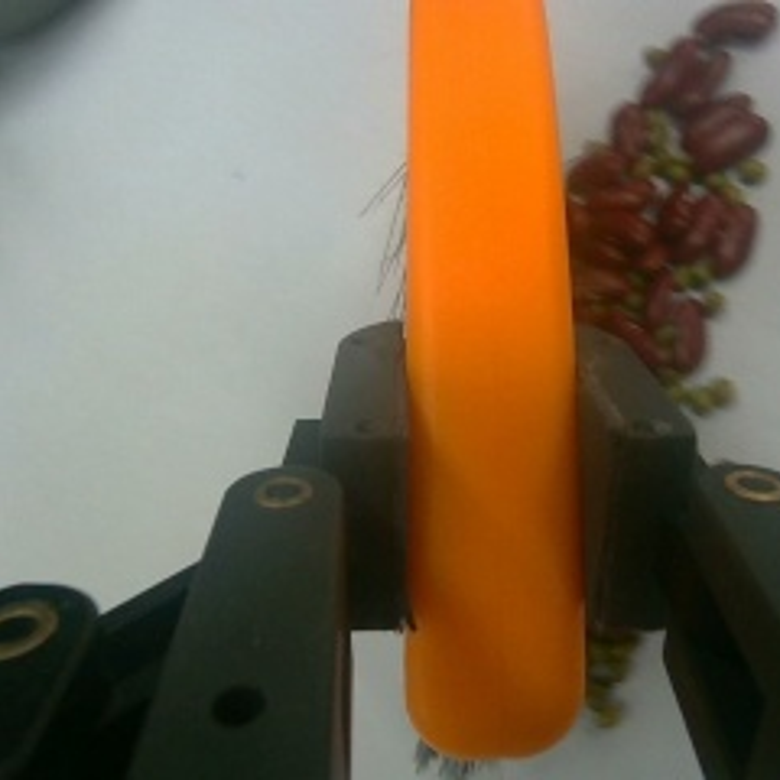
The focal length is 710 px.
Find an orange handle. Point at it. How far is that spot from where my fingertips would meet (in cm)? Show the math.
Where the fingertips would meet: at (480, 430), depth: about 11.2 cm
Orange handle: at (495, 560), depth: about 8.6 cm
Ahead = object depth - fingertip depth = 8.6 - 11.2 = -2.6 cm
Right of the fingertips: about 0.0 cm
Down from the fingertips: about 1.4 cm
Total distance = sqrt(ahead^2 + right^2 + down^2) = sqrt((-2.6)^2 + 0.0^2 + 1.4^2) = 3.0 cm
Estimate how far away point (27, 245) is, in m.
0.271
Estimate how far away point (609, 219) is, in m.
0.153
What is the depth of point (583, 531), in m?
0.088
